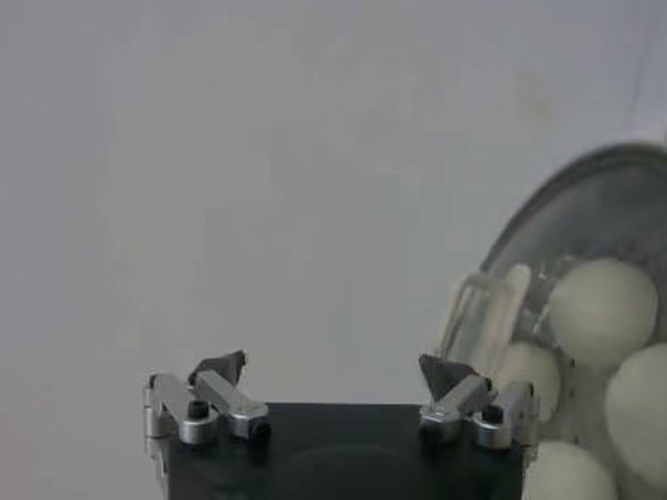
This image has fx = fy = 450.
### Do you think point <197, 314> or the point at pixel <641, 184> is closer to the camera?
The point at pixel <641, 184>.

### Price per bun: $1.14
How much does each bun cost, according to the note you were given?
$1.14

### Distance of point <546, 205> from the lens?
373 mm.

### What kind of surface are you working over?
A plain, whitish surface

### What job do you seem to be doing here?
Possibly handling a lid over buns

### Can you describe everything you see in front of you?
My open two-fingered gripper is at the bottom of the view, above a plain pale surface. On the right, partly cut off, is a rounded container with a dark rim and a clear handle, holding several smooth, pale round items that look like buns.

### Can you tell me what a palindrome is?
A palindrome is a word or phrase that reads the same forwards and backwards, such as 'level'.

